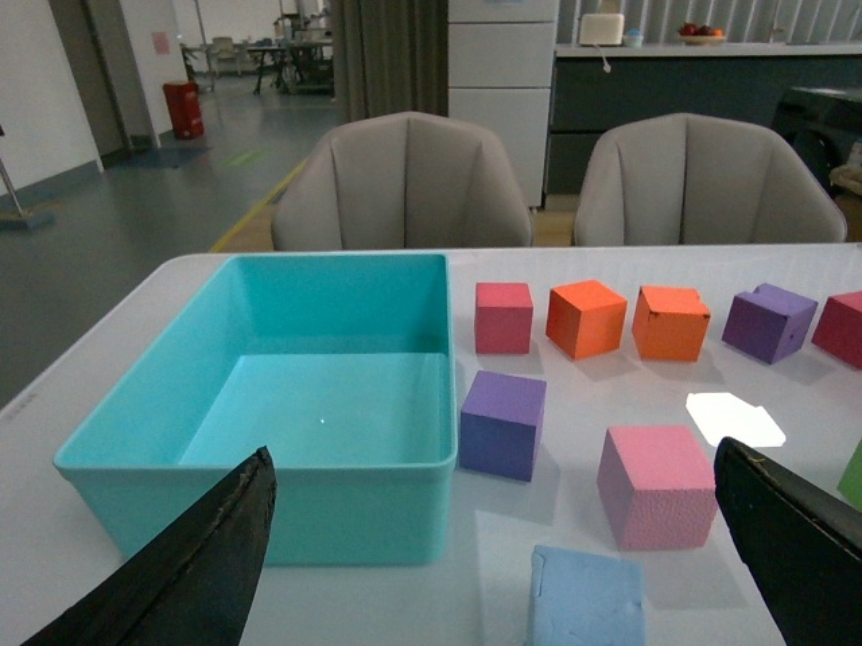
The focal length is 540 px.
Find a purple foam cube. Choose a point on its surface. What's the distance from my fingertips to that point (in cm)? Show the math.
Where the fingertips would meet: at (477, 444), depth ≈ 10.2 cm
Purple foam cube: at (503, 421), depth ≈ 39.6 cm
Ahead = object depth - fingertip depth = 39.6 - 10.2 = 29.4 cm
Right of the fingertips ≈ 4.4 cm
Down from the fingertips ≈ 4.6 cm
Distance = sqrt(ahead^2 + right^2 + down^2) = sqrt(29.4^2 + 4.4^2 + 4.6^2) = 30.1 cm
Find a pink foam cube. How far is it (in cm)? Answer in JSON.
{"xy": [656, 485], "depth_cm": 34.0}
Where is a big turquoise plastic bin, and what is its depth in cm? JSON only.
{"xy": [353, 517], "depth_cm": 32.7}
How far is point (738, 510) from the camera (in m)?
0.09
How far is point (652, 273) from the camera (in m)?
0.77
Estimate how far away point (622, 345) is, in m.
0.60
